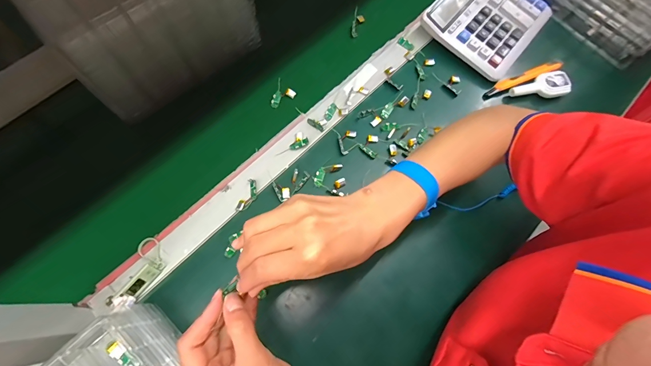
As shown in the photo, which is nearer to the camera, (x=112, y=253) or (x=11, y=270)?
(x=11, y=270)

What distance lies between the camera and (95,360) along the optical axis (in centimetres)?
30.1

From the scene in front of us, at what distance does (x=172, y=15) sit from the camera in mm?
392

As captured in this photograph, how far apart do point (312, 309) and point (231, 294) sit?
0.155m

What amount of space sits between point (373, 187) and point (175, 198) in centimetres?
81.9

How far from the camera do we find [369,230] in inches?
10.23

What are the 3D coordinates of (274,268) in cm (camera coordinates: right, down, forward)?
(-3.7, 6.2, 23.3)

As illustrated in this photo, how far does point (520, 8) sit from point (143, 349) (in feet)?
2.266

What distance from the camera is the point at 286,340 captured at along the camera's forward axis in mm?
379

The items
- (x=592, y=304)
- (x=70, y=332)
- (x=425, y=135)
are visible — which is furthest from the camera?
(x=425, y=135)

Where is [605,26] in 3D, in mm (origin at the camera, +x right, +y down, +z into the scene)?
(439, -245, 504)

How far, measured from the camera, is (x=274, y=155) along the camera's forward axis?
45.6cm

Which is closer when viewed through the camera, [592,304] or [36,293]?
[592,304]

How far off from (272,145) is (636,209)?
0.385 metres

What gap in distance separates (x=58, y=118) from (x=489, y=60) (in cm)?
91.4

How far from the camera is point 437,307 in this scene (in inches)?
16.02

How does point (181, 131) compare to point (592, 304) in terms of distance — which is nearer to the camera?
point (592, 304)

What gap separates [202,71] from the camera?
50.0cm

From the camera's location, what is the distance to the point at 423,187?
29.5cm

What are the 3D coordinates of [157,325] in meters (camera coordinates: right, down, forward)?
(-0.181, 0.154, 0.346)

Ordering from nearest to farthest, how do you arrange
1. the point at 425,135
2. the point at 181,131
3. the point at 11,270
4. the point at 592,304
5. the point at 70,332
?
the point at 592,304
the point at 70,332
the point at 425,135
the point at 11,270
the point at 181,131

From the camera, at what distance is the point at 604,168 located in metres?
0.250

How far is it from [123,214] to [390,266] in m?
0.740
